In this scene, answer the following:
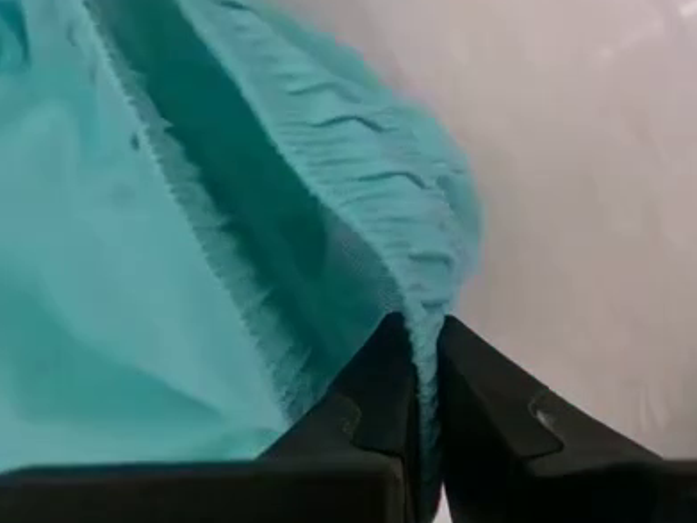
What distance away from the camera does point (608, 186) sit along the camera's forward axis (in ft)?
0.777

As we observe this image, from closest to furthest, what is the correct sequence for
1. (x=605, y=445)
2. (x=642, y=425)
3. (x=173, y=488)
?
(x=173, y=488) → (x=605, y=445) → (x=642, y=425)

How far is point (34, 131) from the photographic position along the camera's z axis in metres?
0.235

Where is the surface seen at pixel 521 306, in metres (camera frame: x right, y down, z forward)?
(0.072, 0.018, 0.238)

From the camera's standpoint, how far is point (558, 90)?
239 mm

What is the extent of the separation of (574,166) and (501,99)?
0.042 metres

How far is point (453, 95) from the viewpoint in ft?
0.793

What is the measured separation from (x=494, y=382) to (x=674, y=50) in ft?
0.735

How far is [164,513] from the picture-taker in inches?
1.43

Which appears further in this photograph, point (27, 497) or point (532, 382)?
point (532, 382)

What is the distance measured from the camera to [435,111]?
0.241m

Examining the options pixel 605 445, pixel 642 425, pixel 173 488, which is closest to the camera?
pixel 173 488

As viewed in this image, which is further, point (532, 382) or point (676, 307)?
point (676, 307)

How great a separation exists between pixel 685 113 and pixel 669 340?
0.312ft

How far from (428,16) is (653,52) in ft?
0.316

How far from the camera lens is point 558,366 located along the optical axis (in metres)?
0.237

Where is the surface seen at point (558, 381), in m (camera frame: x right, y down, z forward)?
(0.087, 0.049, 0.237)

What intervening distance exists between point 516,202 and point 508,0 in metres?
0.087

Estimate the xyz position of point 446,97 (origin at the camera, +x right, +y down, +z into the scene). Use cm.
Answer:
(4.2, -7.0, 24.2)

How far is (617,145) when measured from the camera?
23.7cm

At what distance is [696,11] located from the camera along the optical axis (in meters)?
0.234

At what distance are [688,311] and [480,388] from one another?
0.662ft

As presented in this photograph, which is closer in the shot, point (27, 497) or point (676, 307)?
point (27, 497)
